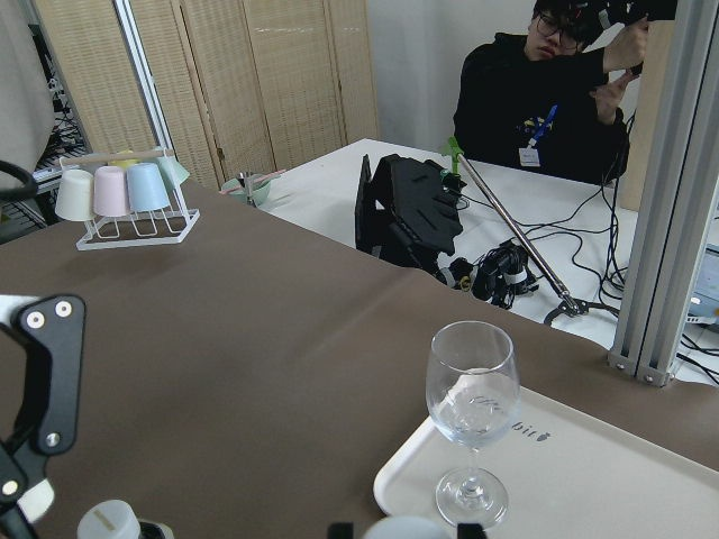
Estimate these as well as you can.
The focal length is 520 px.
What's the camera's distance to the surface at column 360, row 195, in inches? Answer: The range from the camera to the surface at column 360, row 195 is 41.7 inches.
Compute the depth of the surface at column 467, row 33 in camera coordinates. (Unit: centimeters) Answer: The surface at column 467, row 33 has a depth from the camera of 283.7 centimeters.
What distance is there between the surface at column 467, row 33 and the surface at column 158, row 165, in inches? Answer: A straight line from the surface at column 467, row 33 to the surface at column 158, row 165 would be 91.2 inches long.
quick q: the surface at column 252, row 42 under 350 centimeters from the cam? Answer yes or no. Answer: Yes
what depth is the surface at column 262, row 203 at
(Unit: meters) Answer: The surface at column 262, row 203 lies at roughly 1.417 meters from the camera.
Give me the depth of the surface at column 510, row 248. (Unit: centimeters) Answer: Measured from the camera, the surface at column 510, row 248 is 87.8 centimeters away.
